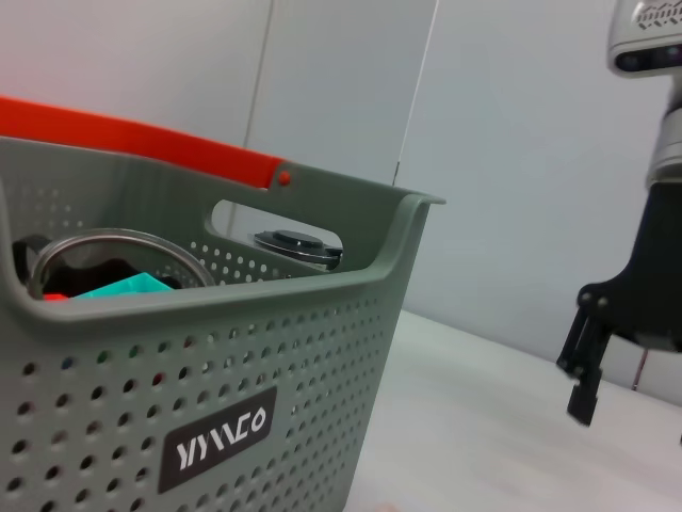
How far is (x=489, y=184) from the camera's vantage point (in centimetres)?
92.3

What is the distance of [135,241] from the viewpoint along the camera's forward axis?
0.302 m

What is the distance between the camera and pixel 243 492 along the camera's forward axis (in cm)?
25.1

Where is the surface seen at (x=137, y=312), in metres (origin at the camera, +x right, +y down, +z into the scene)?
(-0.050, 0.013, 0.167)

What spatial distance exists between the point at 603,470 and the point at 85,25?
0.525 m

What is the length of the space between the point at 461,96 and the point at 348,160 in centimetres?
22.1

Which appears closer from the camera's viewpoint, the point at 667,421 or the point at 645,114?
the point at 667,421

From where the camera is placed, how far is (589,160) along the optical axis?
0.863 metres

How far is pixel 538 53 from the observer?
2.914 ft

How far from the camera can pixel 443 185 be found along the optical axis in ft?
3.125

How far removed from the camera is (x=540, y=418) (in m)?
0.634

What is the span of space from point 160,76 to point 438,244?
21.31 inches

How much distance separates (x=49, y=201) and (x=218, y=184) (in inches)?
4.31

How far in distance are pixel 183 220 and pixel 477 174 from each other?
0.566m

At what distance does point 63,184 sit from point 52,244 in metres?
0.171

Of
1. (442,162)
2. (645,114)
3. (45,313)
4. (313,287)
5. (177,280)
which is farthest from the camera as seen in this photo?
(442,162)

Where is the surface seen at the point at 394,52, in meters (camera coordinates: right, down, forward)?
(0.081, -0.278, 0.872)

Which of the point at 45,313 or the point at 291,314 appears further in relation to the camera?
the point at 291,314

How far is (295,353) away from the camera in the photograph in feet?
0.841

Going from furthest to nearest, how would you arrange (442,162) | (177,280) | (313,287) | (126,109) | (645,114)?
(442,162), (645,114), (126,109), (177,280), (313,287)

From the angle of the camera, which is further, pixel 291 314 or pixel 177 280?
pixel 177 280

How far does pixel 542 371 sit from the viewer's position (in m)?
0.801

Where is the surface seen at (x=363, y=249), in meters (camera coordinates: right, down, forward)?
(0.018, -0.007, 0.399)
